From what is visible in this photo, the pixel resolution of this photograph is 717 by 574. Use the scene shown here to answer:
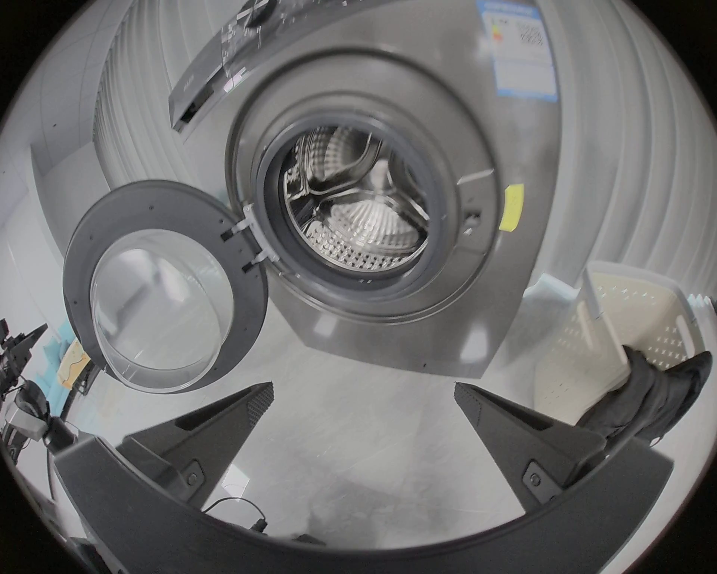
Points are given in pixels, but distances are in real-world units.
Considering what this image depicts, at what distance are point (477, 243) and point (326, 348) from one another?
21.73 inches

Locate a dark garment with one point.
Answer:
[649, 404]

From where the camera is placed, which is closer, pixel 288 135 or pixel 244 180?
pixel 288 135

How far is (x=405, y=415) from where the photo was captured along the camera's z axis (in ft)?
1.514

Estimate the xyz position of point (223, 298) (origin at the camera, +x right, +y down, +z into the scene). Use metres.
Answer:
(-0.265, 0.023, 0.336)

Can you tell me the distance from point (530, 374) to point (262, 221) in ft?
2.610

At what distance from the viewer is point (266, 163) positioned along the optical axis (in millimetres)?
255

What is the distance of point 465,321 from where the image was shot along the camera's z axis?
1.077 ft

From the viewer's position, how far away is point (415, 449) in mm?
387

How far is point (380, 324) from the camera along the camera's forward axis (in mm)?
422

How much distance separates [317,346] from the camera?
65.9 centimetres

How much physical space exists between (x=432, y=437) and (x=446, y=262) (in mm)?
442

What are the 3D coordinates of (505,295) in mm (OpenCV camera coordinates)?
(232, 14, 262)

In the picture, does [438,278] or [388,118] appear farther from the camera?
[438,278]

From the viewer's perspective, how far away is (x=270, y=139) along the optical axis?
0.744 ft

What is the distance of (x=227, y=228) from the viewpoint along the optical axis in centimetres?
31.6

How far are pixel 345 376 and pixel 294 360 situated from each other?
22.2cm

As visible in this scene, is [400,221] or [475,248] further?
[400,221]
